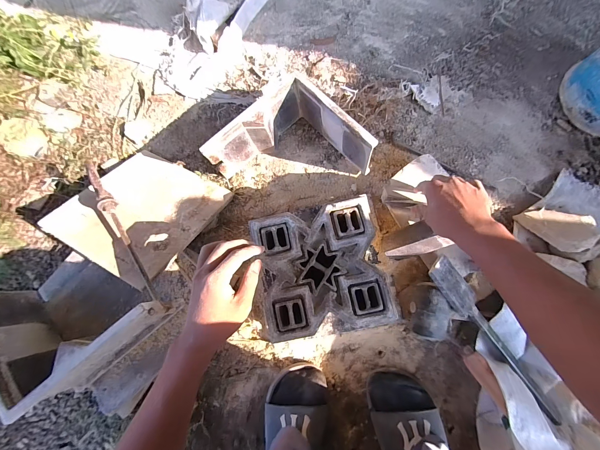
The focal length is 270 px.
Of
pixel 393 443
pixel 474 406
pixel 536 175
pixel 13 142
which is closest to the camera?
pixel 393 443

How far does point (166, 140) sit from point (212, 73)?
192 millimetres

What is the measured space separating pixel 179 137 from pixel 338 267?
0.482 metres

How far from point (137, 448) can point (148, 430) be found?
0.016 m

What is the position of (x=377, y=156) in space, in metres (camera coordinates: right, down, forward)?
(0.166, -0.146, 0.571)

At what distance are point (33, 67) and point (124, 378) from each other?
2.378ft

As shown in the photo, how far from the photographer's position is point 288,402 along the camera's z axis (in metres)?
0.484

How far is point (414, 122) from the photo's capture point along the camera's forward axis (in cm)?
57.4

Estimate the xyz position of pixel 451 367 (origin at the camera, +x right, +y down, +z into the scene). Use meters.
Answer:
(0.283, 0.267, 0.502)

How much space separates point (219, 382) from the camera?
537mm

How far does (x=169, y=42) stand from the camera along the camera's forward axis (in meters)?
0.656

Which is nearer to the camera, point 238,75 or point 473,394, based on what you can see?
point 473,394

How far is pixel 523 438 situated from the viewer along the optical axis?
1.221ft

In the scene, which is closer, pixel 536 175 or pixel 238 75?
pixel 536 175

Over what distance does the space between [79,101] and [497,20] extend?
3.237ft

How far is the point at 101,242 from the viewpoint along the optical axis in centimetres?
47.6

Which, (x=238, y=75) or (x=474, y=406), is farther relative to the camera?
(x=238, y=75)

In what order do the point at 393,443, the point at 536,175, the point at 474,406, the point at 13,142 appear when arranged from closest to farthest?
the point at 393,443, the point at 474,406, the point at 536,175, the point at 13,142

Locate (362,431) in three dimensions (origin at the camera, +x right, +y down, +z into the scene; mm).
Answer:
(115, 379, 490)

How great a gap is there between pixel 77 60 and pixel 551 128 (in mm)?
1089

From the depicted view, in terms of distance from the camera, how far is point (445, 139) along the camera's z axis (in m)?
0.562

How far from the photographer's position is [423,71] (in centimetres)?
57.5

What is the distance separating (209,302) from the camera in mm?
324
